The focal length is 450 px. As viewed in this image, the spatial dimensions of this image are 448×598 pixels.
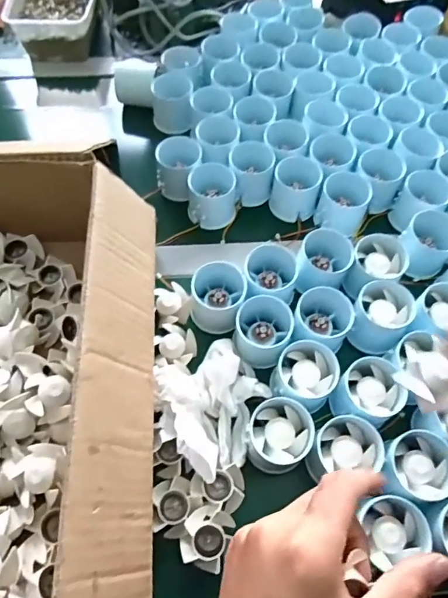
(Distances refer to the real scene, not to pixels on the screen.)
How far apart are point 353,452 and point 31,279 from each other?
0.33m

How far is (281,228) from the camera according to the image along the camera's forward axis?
53.5 cm

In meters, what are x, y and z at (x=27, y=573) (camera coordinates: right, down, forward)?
(-0.133, 0.186, 0.302)

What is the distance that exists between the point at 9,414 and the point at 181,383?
13.9 cm

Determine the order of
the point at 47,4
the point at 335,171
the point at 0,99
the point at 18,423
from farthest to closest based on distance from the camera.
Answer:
the point at 0,99, the point at 47,4, the point at 335,171, the point at 18,423

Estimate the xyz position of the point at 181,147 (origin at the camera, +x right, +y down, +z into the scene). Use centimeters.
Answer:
(-5.0, -17.7, 52.2)

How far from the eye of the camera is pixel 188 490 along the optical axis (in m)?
0.37

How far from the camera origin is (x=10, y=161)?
1.299 ft

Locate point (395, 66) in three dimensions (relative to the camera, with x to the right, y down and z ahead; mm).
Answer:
(227, -308, 591)

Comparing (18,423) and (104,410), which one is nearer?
(104,410)

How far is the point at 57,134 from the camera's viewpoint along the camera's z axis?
0.97 metres

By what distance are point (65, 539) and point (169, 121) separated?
494 mm

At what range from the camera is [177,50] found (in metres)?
0.60

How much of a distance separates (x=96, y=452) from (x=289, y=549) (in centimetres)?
13.9

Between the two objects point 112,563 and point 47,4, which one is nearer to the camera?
point 112,563

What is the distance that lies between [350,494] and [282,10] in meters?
0.67

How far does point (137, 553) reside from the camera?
0.958ft

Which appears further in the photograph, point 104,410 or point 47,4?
point 47,4

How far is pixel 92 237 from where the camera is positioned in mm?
352

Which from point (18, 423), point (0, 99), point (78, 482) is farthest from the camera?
point (0, 99)

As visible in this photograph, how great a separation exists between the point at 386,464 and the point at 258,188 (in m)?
0.32

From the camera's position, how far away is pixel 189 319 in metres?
0.45

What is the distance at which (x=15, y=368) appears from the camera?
38.0 cm
